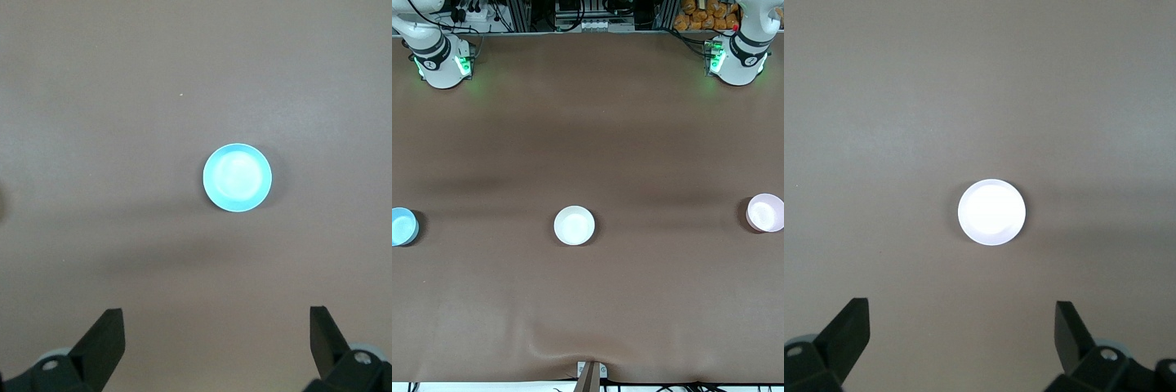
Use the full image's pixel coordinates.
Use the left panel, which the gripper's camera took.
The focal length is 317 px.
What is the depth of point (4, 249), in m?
0.62
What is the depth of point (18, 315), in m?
0.64
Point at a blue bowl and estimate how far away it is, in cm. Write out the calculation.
Position in the image: (238, 177)
Endpoints: (202, 177), (272, 177)
Size in pixels = 272 - 202 = 70 px
Real size ≈ 12.6 cm
Depth = focal length · real size / size in pixels = 317 · 12.6 / 70 = 57.1 cm
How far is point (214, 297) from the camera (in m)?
0.63
